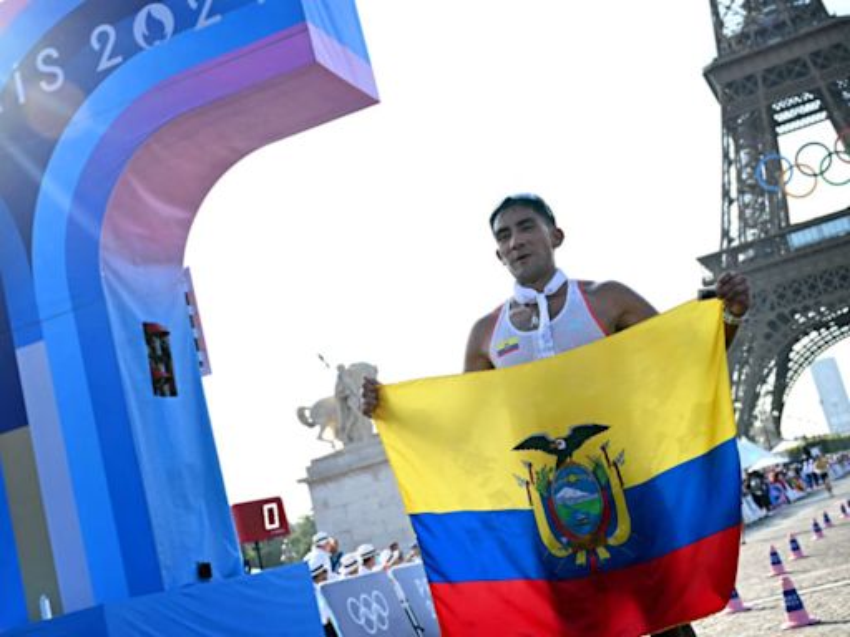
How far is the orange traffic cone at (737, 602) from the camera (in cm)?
1090.6
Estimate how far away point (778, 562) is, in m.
13.633
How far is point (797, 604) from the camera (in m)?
8.648
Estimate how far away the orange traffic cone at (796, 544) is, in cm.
1535.9
